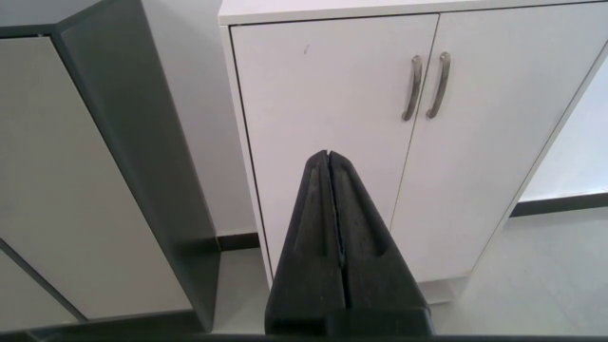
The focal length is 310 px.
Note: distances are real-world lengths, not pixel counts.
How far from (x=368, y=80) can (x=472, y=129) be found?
6.02 inches

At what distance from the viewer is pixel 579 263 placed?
2.309 feet

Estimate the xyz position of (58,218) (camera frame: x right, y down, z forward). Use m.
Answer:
(-0.298, 0.051, 0.378)

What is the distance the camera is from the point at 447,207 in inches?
17.85

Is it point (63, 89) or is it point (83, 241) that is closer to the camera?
point (63, 89)

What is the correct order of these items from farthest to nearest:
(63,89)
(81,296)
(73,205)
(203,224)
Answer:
(203,224) → (81,296) → (73,205) → (63,89)

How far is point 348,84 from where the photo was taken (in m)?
0.310

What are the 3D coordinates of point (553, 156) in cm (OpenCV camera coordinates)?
(55.6, -4.4, 68.7)

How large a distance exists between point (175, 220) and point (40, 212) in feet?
0.540

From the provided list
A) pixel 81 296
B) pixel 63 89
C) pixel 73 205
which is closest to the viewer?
pixel 63 89

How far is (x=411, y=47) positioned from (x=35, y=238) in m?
0.498

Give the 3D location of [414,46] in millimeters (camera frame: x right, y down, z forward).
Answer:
(106, -123, 295)

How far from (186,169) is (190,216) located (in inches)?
3.29

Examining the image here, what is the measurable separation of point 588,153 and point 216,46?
2.659ft

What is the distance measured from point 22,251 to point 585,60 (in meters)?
0.706

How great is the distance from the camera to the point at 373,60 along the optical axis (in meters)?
0.298

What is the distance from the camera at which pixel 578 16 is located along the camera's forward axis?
0.297 meters

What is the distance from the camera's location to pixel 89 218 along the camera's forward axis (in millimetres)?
384

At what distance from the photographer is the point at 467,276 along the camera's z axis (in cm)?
59.2

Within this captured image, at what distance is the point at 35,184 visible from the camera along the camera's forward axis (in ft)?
1.128

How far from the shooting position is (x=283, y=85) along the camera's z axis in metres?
0.303

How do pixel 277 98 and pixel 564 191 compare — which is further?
pixel 564 191

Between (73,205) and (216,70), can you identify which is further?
(216,70)
